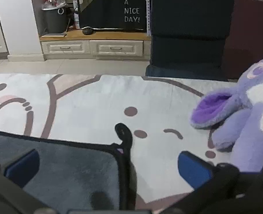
Prompt: In this image, which is closer: the towel near (66, 160) or pixel (5, 55)?
Response: The towel near (66, 160), I think.

Prompt: How much distance separates the camera from pixel (117, 198)?
Response: Approximately 201 mm.

Prompt: Judge whether pixel (74, 73) lies more than 700 mm away from the camera.
Response: yes

Prompt: What's the depth of pixel (248, 162) in this frame?
Response: 187 mm or so.

Prompt: Pixel (188, 174) vs pixel (32, 47), which is nearer the lens?
Response: Pixel (188, 174) is closer to the camera.

Prompt: How far back from the lens is pixel (224, 36)?
Response: 917 mm or so.

